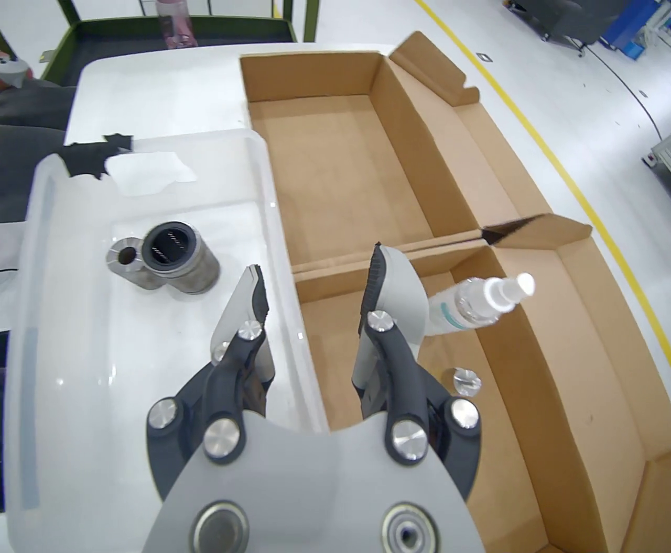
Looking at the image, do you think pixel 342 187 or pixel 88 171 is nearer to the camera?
pixel 88 171

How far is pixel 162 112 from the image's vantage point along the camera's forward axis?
0.363 meters

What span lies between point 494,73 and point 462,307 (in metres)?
2.428

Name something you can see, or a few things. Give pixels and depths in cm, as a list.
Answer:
- cardboard box (523, 365): 23.7 cm

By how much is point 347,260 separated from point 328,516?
194 millimetres

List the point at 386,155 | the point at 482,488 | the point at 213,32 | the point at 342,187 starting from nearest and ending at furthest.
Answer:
the point at 482,488
the point at 342,187
the point at 386,155
the point at 213,32

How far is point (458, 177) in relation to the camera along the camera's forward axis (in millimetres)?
290

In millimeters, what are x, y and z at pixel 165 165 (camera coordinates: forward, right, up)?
(243, -158, 99)

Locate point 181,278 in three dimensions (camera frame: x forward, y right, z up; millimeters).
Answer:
(223, -129, -11)

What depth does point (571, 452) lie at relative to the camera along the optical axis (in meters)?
0.197

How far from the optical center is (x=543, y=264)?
0.305 metres

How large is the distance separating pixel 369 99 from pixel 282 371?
438 mm

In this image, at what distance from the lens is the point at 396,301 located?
0.324 feet

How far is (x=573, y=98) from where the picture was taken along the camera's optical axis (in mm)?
1858

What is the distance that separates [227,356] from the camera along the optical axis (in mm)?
80

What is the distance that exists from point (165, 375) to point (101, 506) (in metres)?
0.119

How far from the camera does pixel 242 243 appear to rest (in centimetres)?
29.9

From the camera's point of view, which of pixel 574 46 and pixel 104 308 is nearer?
pixel 104 308
